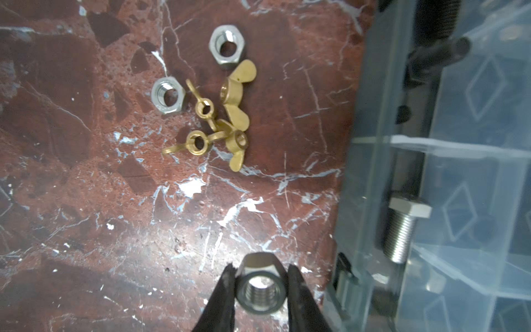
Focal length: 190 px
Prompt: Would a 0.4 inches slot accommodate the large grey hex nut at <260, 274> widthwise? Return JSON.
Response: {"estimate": false}

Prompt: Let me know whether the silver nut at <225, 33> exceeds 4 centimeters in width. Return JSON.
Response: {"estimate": false}

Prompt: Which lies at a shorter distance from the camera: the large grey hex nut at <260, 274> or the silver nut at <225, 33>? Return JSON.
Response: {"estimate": "large grey hex nut"}

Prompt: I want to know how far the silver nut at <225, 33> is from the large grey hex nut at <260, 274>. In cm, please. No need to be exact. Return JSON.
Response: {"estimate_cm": 15}

